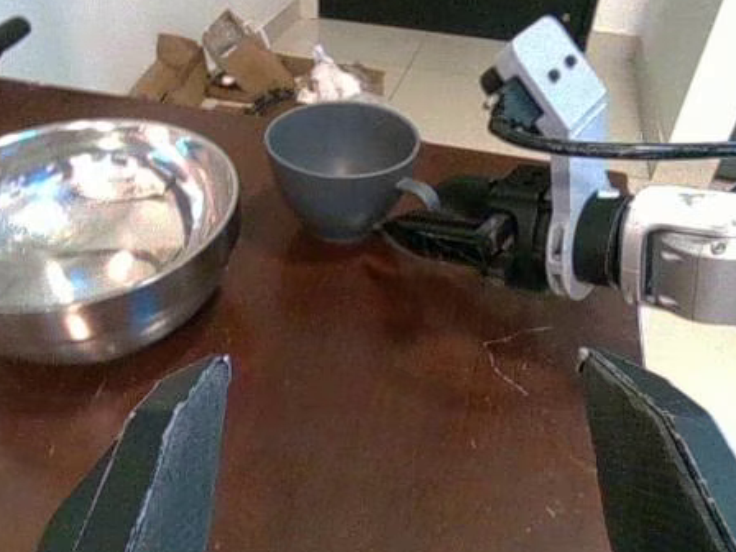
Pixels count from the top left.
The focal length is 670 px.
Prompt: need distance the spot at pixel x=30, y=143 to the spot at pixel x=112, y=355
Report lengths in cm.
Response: My estimate is 15.0 centimeters.

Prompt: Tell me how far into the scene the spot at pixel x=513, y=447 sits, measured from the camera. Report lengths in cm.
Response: Somewhere near 32.3 centimeters.

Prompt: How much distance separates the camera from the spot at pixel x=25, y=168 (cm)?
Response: Maybe 37.6 centimeters.

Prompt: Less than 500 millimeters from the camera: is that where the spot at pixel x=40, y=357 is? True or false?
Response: true

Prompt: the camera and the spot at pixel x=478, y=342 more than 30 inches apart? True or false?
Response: false

